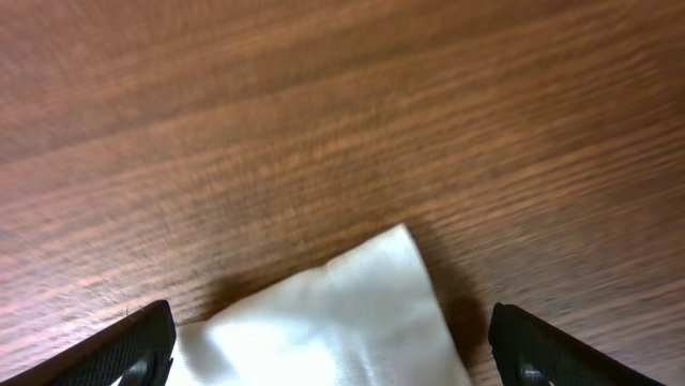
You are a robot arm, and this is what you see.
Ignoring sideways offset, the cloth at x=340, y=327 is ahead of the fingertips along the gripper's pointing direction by 0.007 meters.
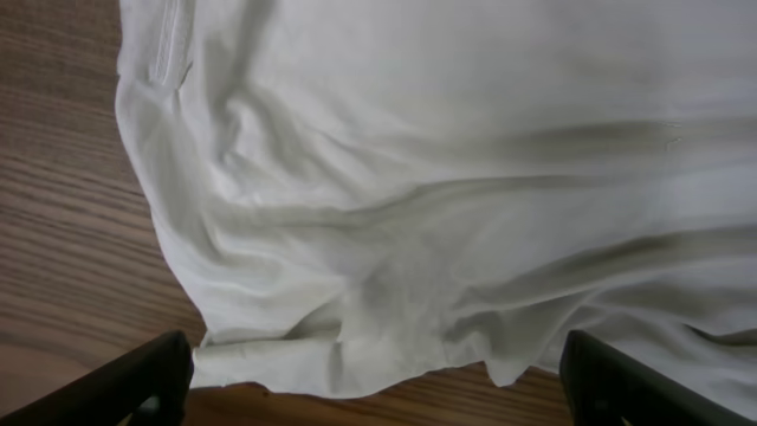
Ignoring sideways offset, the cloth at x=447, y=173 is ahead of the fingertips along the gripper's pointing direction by 0.093 meters.
